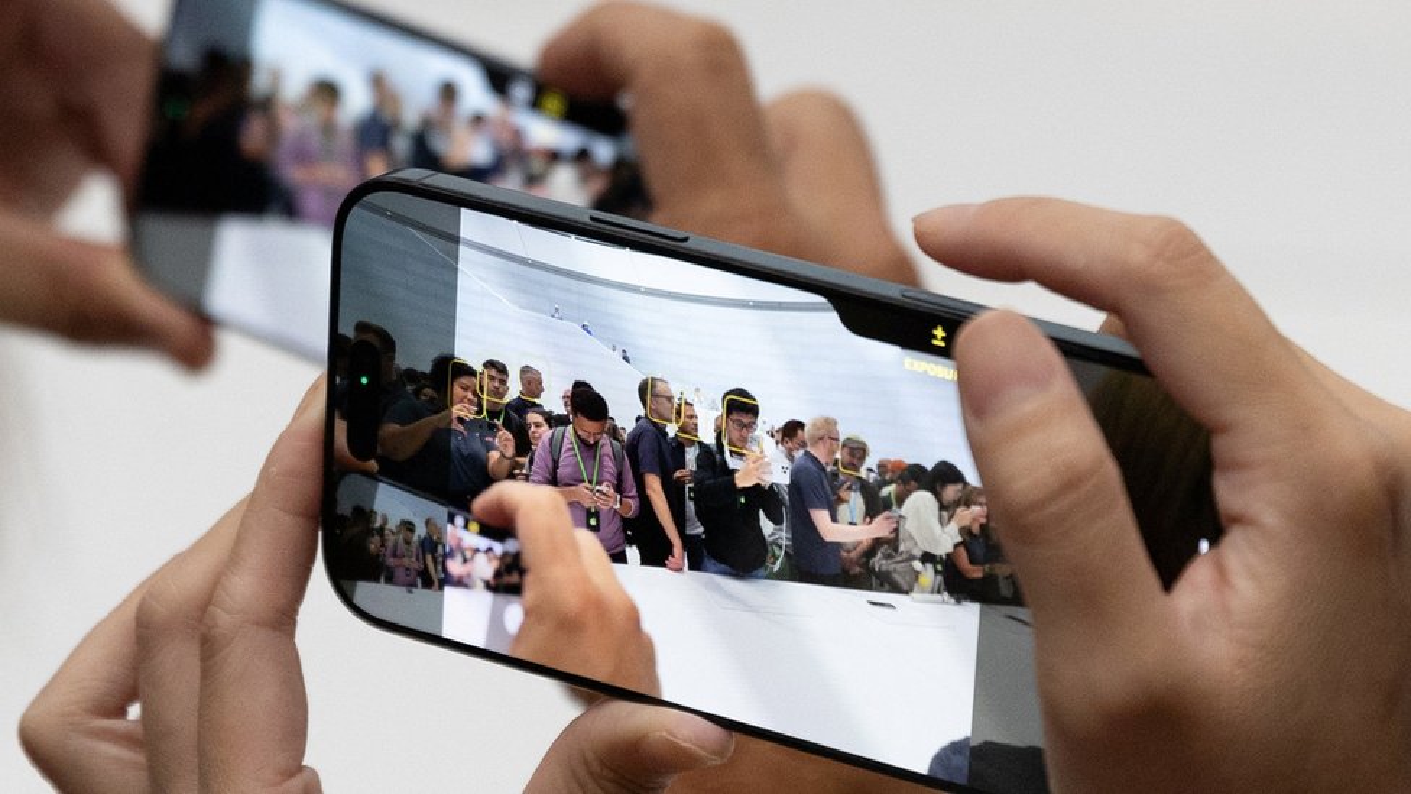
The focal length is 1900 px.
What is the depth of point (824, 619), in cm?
28.7
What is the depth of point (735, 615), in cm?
28.9
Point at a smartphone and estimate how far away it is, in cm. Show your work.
Location: (794, 372)
Edge pixels: (339, 278), (1170, 582)
Span in pixels = √((1170 − 339)² + (582 − 278)²) = 885 px
Real span ≈ 13.2 cm
Distance = focal length × real span ÷ span in pixels = 1900 × 13.2 ÷ 885 = 28.3 cm
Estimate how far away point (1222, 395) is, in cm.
25.8
